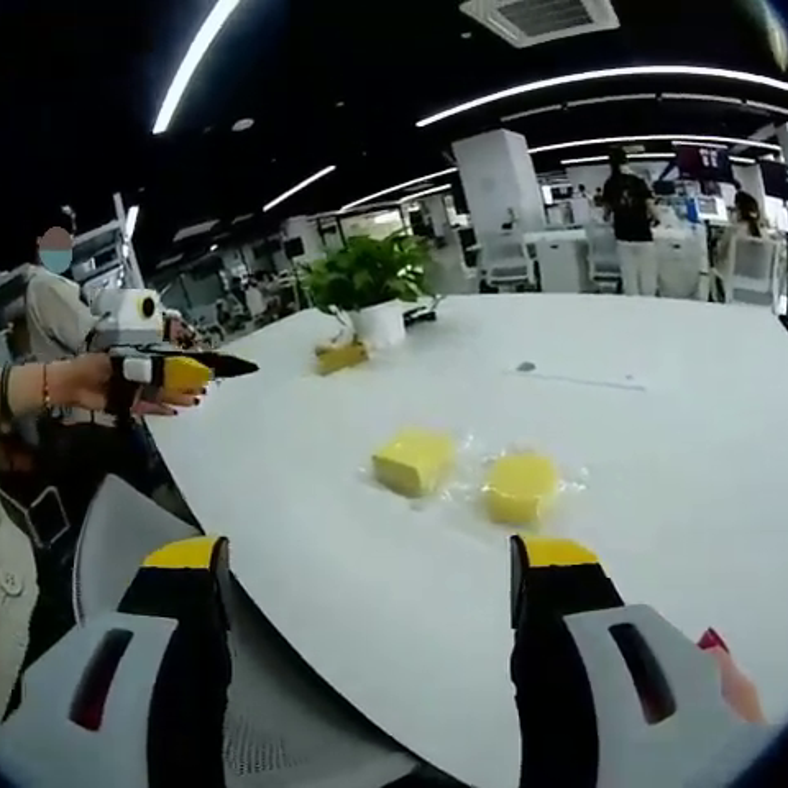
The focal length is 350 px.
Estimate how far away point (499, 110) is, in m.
3.60
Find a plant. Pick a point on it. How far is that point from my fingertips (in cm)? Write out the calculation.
Where the fingertips would meet: pixel (397, 531), depth ~ 12.8 cm
Plant: pixel (371, 271), depth ~ 87.1 cm
Ahead = object depth - fingertip depth = 87.1 - 12.8 = 74.3 cm
Right of the fingertips ~ -0.2 cm
Down from the fingertips ~ -36.4 cm
Total distance = sqrt(ahead**2 + right**2 + down**2) = sqrt(74.3**2 + (-0.2)**2 + (-36.4)**2) = 82.7 cm
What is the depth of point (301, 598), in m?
0.31
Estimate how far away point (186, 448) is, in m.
0.74
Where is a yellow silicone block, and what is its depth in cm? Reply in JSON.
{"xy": [411, 467], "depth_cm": 41.0}
